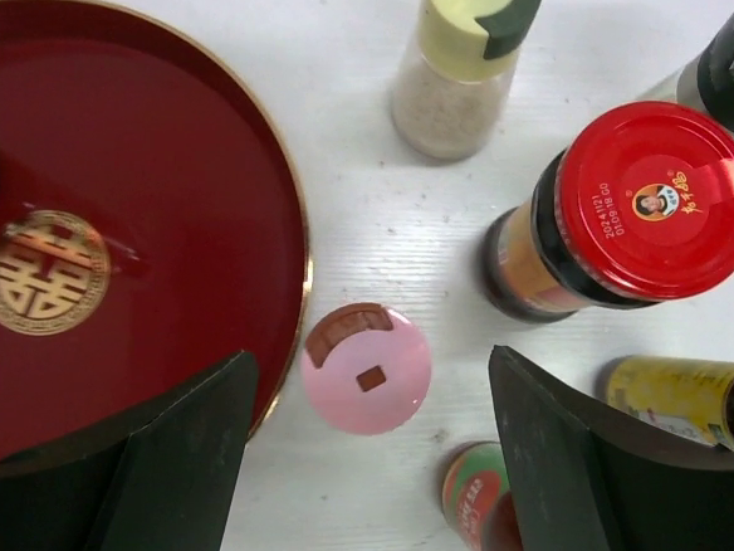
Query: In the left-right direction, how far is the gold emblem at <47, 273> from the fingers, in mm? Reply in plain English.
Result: The side offset from the fingertips to the gold emblem at <47, 273> works out to 184 mm left.
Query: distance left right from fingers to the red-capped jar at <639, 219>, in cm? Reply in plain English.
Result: For the fingers to line up with the red-capped jar at <639, 219>, the hand should shift 8.4 cm right.
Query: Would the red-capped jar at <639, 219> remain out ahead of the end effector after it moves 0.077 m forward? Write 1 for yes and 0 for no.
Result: 0
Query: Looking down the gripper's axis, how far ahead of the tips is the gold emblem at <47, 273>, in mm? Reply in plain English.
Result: The forward distance from the fingertips along the gripper's axis to the gold emblem at <47, 273> is 105 mm.
